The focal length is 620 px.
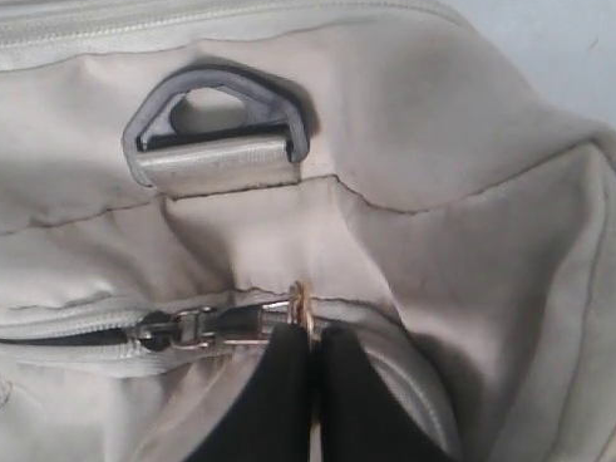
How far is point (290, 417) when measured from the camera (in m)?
0.085

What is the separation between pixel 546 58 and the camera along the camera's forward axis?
0.868 ft

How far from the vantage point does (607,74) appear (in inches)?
9.93

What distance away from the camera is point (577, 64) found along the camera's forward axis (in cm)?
25.8

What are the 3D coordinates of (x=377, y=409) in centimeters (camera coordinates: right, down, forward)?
(0.9, 2.4, 8.6)

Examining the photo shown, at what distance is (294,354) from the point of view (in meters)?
0.102

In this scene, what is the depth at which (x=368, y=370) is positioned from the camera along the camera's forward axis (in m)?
0.097

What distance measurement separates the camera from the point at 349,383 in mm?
93

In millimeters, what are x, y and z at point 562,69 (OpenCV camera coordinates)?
(107, -68, 260)

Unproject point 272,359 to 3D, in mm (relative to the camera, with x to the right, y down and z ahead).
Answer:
(-6, 21, 101)

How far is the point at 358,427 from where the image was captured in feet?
0.268

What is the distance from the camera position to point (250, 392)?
9.1 cm
